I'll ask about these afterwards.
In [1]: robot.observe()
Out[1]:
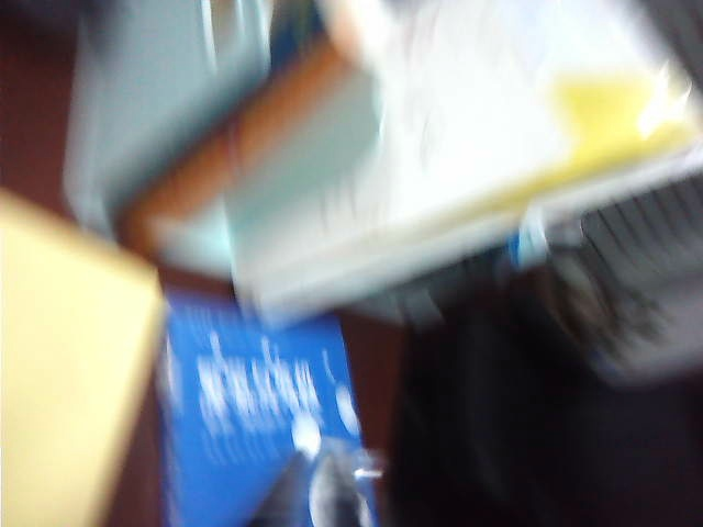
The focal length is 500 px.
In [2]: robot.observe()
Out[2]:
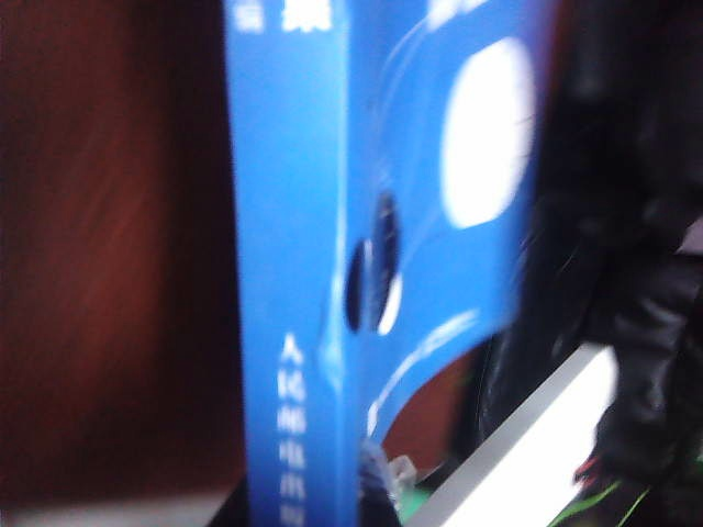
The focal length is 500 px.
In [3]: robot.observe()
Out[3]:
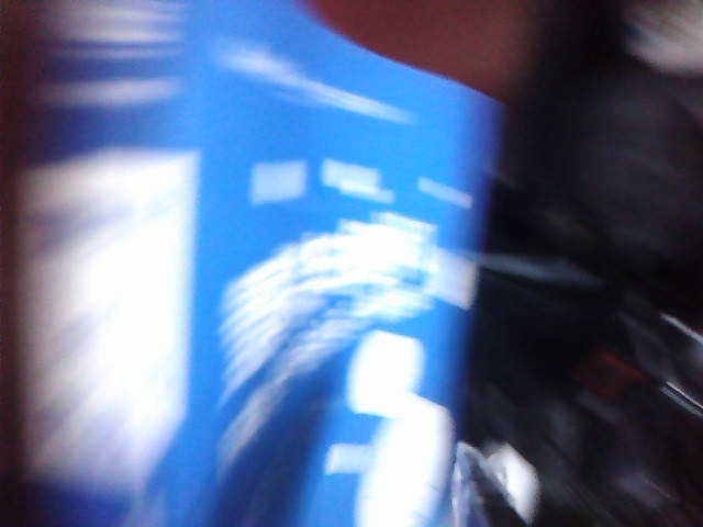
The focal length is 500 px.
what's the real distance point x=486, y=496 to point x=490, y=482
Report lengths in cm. 0.3 cm
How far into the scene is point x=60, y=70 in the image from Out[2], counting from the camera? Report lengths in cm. 10.0 cm
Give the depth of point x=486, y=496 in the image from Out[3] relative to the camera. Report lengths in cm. 8.1 cm
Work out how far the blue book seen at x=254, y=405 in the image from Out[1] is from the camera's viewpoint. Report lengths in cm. 33.4 cm
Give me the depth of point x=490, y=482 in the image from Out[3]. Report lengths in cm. 8.4 cm
